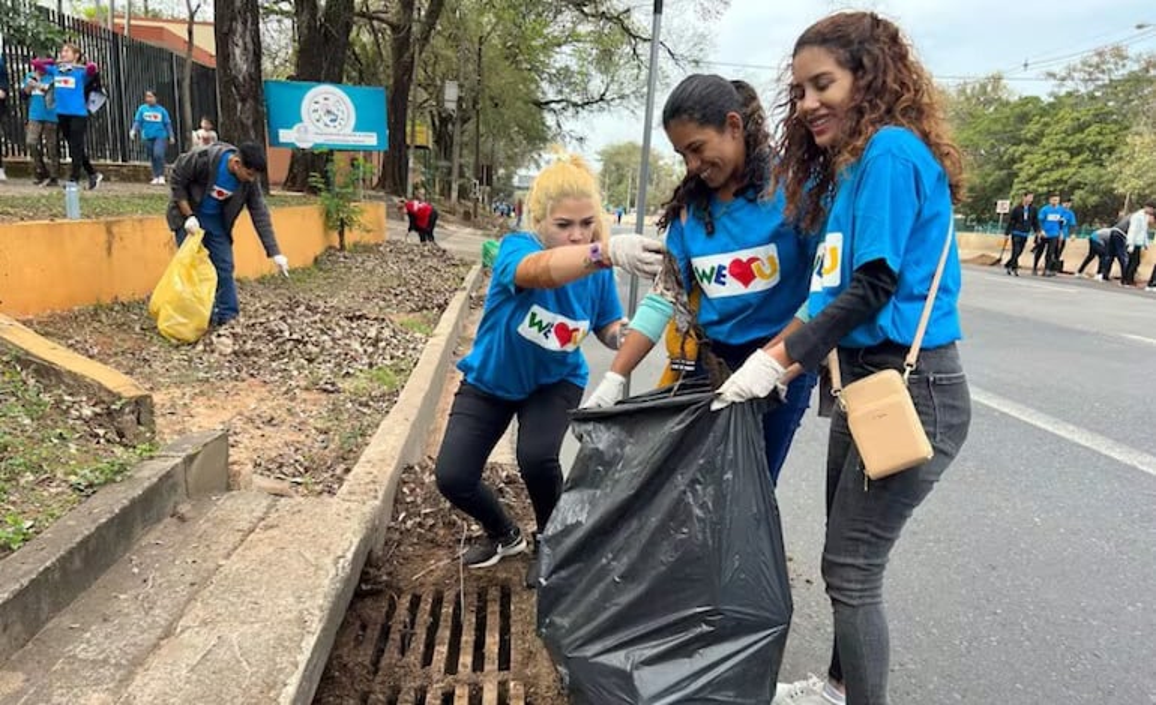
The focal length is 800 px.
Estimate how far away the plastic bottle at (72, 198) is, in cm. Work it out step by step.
Edge pixels: (71, 181), (73, 219)
Real size ≈ 27.4 cm
Apparent size = √((73 − 71)² + (219 − 181)²) = 38 px
Distance = focal length × real size ÷ apparent size = 800 × 27.4 ÷ 38 = 576.8 cm
